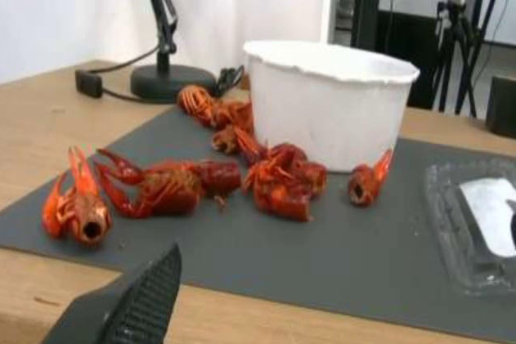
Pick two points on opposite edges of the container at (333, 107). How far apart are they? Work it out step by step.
Actual size ≈ 18.0 cm
Edges: (251, 90), (401, 122)
Size in pixels = sqrt((401 - 251)^2 + (122 - 90)^2) = 153 px
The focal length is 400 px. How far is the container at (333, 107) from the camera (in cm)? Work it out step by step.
Distance from the camera = focal length * actual size / size in pixels = 400 * 18.0 / 153 = 47.1 cm
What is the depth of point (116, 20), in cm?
85.6
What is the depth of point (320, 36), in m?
0.785
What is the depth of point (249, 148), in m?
0.471
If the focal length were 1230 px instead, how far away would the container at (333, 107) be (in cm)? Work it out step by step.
Distance from the camera = focal length * actual size / size in pixels = 1230 * 18.0 / 153 = 144.7 cm
